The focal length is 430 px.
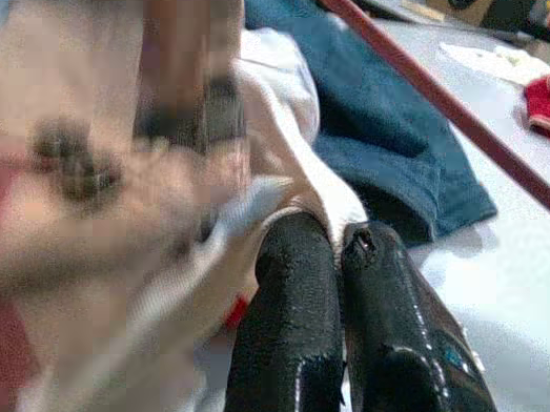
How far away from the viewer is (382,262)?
0.235 ft

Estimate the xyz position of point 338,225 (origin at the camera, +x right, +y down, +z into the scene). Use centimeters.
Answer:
(1.3, 0.4, 8.7)

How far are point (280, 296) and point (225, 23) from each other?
0.08 meters

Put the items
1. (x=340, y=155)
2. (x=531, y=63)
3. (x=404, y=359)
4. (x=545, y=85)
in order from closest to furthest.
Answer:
(x=404, y=359) → (x=340, y=155) → (x=545, y=85) → (x=531, y=63)

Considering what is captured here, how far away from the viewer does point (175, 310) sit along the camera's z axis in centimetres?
9.6

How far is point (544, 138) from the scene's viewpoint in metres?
0.59

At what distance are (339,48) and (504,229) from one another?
0.670 ft

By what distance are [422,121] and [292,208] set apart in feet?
1.15

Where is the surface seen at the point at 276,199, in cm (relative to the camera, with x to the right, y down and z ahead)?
(0.1, -0.2, 10.1)

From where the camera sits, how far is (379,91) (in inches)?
12.58

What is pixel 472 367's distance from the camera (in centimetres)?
6.0

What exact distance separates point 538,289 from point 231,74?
28.8cm

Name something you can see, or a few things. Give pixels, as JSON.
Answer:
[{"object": "white cloth", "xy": [285, 77]}]

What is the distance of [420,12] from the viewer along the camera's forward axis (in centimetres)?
103.4

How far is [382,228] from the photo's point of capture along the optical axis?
0.272ft

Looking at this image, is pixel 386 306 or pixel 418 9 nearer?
pixel 386 306

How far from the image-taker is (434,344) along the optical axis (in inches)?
2.32
